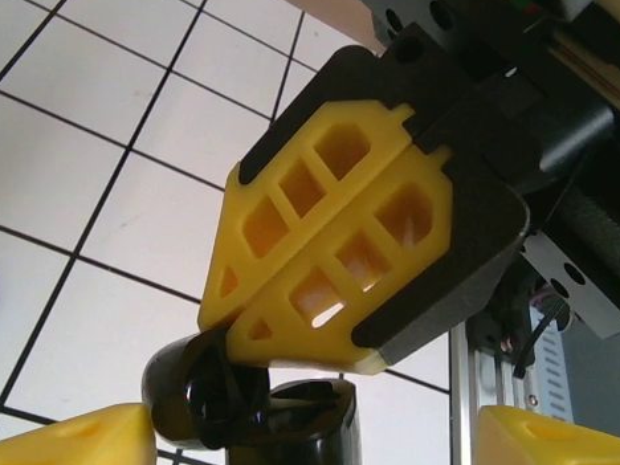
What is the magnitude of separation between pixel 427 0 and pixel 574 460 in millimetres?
86

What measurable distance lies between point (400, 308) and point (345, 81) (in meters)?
0.047

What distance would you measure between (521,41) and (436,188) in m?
0.031

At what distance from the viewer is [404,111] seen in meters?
0.100

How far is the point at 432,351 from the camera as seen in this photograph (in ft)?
1.417

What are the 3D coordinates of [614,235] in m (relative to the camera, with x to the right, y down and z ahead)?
(0.063, 0.001, 0.108)

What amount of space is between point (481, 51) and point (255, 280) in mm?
64

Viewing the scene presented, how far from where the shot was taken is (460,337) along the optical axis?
1.471 ft

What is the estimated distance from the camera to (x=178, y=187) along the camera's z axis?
1.302ft

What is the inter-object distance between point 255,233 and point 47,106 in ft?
1.085

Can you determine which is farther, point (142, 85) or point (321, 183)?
point (142, 85)

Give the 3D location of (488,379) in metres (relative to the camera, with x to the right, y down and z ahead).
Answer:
(0.152, 0.126, 0.445)

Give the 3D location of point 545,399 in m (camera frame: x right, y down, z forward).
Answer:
(0.210, 0.149, 0.464)

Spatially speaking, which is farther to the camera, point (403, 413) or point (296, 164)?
point (403, 413)

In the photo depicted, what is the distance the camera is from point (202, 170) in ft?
1.364

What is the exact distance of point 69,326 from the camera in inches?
12.19

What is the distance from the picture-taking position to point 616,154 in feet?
0.351

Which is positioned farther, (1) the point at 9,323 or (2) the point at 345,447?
(1) the point at 9,323

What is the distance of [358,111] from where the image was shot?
10.4cm

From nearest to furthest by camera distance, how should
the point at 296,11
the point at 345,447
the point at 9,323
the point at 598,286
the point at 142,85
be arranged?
the point at 345,447, the point at 598,286, the point at 9,323, the point at 142,85, the point at 296,11

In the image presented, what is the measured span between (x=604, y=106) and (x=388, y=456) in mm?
329

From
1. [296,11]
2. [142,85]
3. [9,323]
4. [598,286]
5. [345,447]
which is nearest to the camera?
[345,447]

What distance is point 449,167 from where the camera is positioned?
0.094 metres
